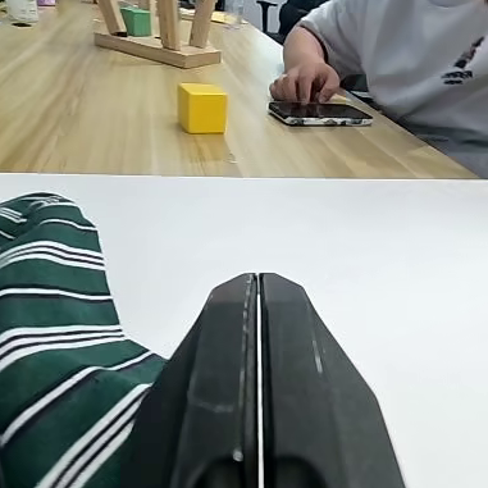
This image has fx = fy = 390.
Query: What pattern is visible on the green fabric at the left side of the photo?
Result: The green fabric has white and dark stripes.
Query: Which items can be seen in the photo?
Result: The photo shows a yellow block, a phone, a wooden structure, a green block, a piece of cloth, a person, a table with a white surface in front of it, and the gripper.
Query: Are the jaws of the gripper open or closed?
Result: The jaws of the gripper are closed, with only a thin gap visible between them.
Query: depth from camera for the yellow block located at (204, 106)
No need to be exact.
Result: ~403 millimetres
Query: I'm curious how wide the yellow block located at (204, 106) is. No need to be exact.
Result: ~51 millimetres
